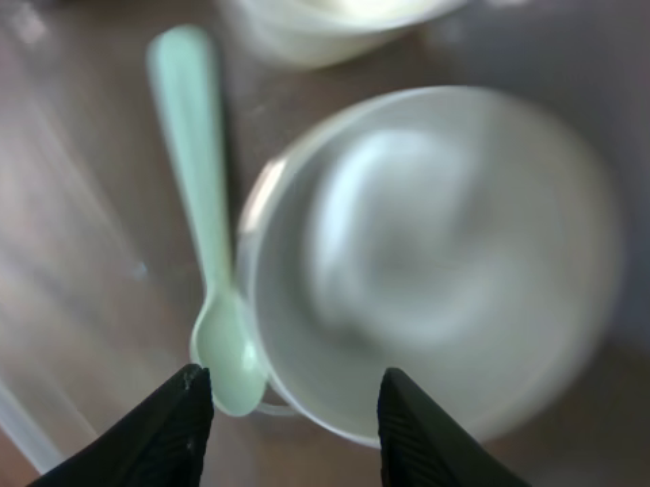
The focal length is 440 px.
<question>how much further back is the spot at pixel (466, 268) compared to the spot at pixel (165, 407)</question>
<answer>Behind the spot at pixel (165, 407), at a greater camera distance, sits the spot at pixel (466, 268), by 13.6 cm.</answer>
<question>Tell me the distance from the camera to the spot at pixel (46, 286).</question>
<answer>The range from the camera to the spot at pixel (46, 286) is 18.2 cm.</answer>
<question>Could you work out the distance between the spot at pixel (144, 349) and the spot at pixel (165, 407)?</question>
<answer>The spot at pixel (144, 349) and the spot at pixel (165, 407) are 14.2 cm apart.</answer>
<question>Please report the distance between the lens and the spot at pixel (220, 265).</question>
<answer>In this image, the depth of the spot at pixel (220, 265) is roughly 19.3 cm.</answer>
